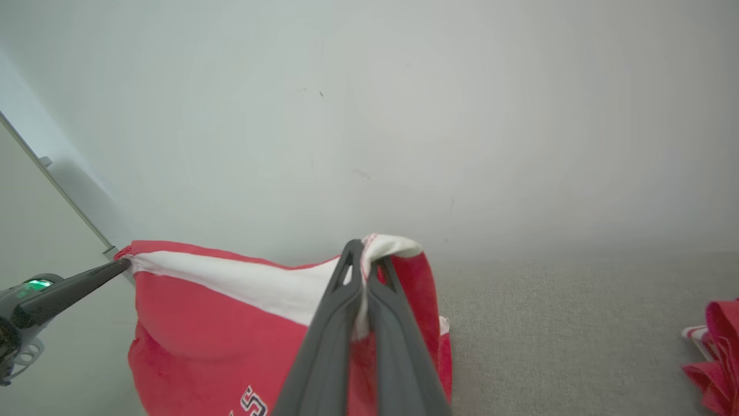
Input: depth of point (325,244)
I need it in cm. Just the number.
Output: 70.0
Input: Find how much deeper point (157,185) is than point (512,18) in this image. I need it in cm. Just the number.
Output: 48.1
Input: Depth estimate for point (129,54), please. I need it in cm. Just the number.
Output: 58.0
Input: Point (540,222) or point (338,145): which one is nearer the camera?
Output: point (540,222)
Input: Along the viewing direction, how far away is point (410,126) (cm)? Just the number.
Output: 46.1
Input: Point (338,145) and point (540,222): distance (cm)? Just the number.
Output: 37.6
